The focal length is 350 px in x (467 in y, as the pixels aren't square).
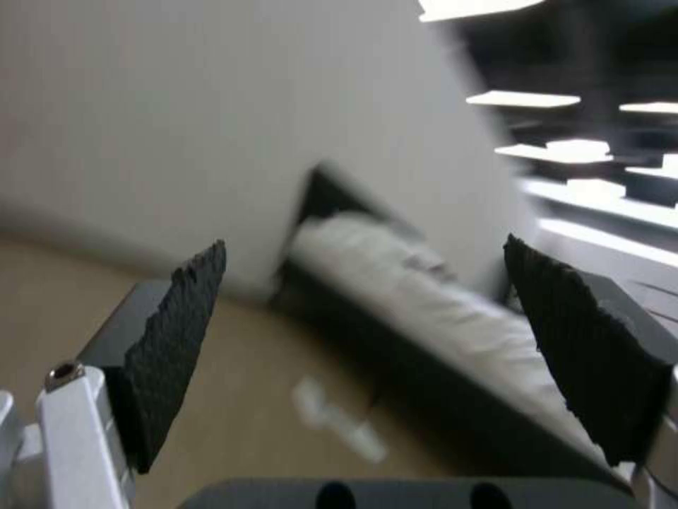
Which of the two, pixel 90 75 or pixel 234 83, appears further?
pixel 234 83

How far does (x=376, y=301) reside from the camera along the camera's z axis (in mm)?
1581

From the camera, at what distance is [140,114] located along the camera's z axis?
5.079 ft

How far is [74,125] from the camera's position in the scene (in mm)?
1391

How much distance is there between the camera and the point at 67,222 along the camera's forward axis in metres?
1.437

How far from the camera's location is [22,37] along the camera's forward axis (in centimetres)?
124.4

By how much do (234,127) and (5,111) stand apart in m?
0.901

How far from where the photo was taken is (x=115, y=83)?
1460mm

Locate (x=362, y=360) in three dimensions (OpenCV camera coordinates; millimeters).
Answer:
(106, 380, 1629)

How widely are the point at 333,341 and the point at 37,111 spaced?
1444 millimetres

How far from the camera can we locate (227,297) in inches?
80.09

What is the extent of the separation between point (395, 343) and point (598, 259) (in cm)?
445.0

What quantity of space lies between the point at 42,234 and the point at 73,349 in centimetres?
61.9

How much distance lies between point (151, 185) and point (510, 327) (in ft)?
5.374

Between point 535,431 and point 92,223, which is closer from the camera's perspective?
point 535,431

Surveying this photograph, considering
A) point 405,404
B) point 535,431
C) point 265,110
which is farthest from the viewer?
point 265,110

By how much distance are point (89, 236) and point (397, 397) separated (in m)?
1.454

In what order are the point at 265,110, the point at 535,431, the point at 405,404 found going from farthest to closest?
the point at 265,110, the point at 405,404, the point at 535,431

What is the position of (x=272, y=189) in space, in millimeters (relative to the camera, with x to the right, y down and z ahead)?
(-418, -296, 2115)

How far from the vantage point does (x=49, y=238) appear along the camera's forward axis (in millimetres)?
1405

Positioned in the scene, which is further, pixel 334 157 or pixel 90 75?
pixel 334 157

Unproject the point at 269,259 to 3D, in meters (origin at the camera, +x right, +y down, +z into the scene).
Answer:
(-0.455, 0.025, 2.210)

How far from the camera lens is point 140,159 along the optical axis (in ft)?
5.201
